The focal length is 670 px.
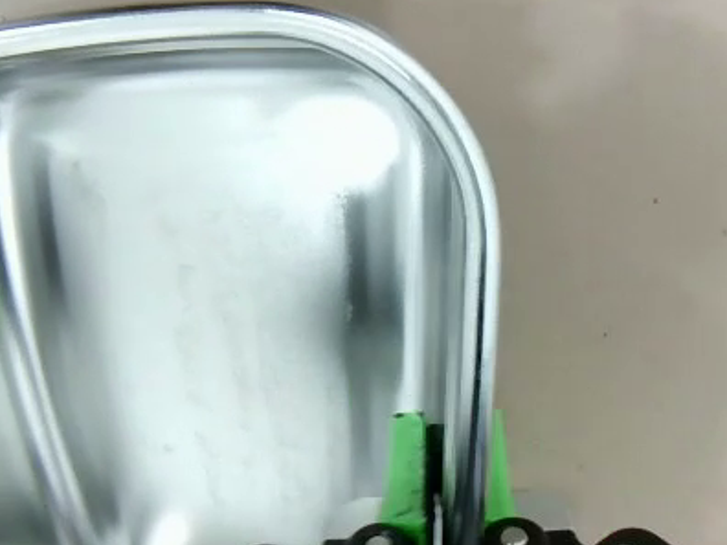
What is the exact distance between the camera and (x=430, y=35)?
0.385 ft

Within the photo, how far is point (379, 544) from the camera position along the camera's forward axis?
0.333 feet

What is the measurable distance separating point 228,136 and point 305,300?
0.121 feet

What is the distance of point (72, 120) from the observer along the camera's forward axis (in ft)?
0.432

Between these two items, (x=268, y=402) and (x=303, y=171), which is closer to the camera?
(x=303, y=171)

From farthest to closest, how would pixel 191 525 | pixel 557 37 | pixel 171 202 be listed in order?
pixel 191 525
pixel 171 202
pixel 557 37

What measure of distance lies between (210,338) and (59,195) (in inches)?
1.86

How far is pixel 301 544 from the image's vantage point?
0.164 m

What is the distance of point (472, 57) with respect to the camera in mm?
118

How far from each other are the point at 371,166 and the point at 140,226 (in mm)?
52

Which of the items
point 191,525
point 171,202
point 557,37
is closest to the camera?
point 557,37

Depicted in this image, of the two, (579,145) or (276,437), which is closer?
(579,145)

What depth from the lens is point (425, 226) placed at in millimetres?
127

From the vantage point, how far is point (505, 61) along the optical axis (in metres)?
0.117

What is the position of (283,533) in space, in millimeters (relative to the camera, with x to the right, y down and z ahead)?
(-22, 67, 163)

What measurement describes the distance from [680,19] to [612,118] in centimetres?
2.4

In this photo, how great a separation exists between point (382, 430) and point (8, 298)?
3.87 inches

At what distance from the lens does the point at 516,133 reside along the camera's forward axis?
0.400 ft

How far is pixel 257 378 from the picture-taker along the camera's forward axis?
14.6 centimetres

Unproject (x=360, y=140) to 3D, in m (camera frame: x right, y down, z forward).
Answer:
(-0.001, -0.025, 0.124)

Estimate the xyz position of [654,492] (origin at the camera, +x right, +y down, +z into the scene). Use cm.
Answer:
(7.2, 5.5, 14.8)

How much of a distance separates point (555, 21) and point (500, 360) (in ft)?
0.233

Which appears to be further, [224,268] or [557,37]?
[224,268]
